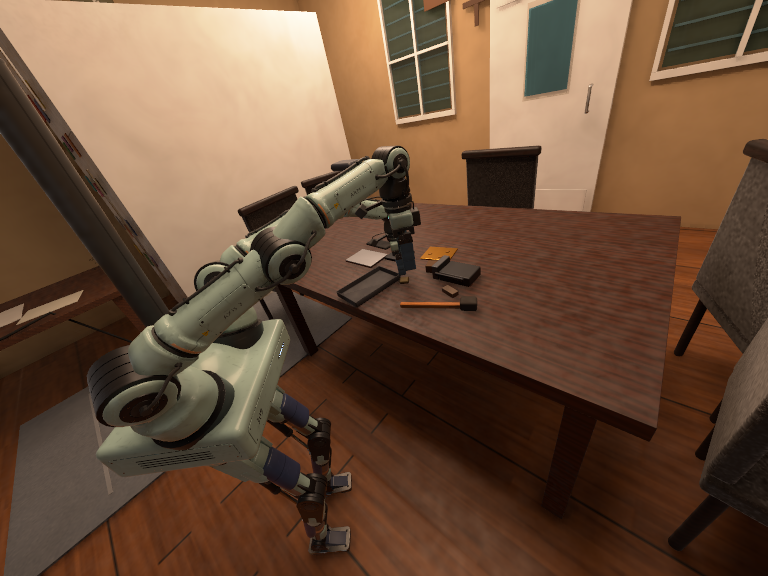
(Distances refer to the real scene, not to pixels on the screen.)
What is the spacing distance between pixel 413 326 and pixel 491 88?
2902mm

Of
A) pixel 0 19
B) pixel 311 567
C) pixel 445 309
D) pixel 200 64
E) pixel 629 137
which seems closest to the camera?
pixel 445 309

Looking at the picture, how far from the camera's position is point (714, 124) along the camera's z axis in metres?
2.056

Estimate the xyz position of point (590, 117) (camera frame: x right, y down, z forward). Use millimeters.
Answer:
(1746, -1442, 2403)

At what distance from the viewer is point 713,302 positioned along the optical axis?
116.1 cm

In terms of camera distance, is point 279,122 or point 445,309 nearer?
point 445,309

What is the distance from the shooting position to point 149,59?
185.2 cm

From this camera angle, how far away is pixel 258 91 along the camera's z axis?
93.27 inches

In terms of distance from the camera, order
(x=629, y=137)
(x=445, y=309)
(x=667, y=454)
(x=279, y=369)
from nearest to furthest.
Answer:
(x=279, y=369) → (x=445, y=309) → (x=667, y=454) → (x=629, y=137)

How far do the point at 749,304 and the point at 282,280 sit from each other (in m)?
1.514

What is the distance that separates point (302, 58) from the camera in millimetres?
2574

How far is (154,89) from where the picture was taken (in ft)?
6.238

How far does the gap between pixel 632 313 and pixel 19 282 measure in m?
4.303

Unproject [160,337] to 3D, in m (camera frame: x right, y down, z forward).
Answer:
(-0.355, 0.079, 0.451)

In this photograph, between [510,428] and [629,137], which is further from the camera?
[629,137]

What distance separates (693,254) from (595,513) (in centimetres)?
216.9

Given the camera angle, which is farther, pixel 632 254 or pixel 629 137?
pixel 629 137

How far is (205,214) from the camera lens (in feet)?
7.503

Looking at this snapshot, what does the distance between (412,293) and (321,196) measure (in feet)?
2.105

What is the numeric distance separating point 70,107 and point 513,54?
10.674 ft

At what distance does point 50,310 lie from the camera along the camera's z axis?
1.808m

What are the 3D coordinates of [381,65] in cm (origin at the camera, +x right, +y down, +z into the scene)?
(-3.0, -267.3, 341.5)

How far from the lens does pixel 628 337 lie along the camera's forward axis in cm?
73.5
